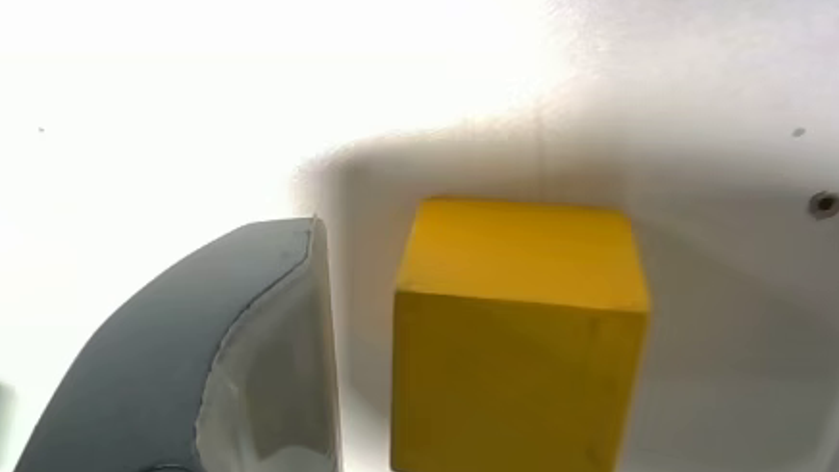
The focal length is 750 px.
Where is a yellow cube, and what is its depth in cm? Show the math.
Pixel: (522, 299)
Opposite edges: (395, 328), (637, 359)
Size in the image = √((637 − 395)² + (359 − 328)²) = 244 px
Actual size ≈ 3.9 cm
Depth = focal length × actual size ÷ size in the image = 750 × 3.9 ÷ 244 = 12.0 cm
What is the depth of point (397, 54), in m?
0.143
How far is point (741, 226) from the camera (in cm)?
14.4
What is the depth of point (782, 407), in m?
0.161
